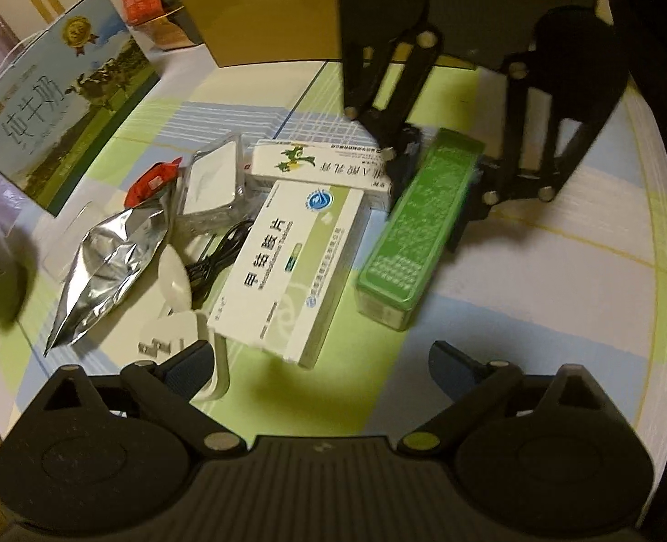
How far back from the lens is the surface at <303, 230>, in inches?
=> 8.8 inches
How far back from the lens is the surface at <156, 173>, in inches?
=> 10.9 inches
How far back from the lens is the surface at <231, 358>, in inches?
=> 8.7 inches
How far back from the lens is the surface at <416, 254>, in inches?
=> 6.7 inches
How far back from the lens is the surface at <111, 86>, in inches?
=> 13.9 inches
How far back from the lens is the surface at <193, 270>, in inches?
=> 9.7 inches
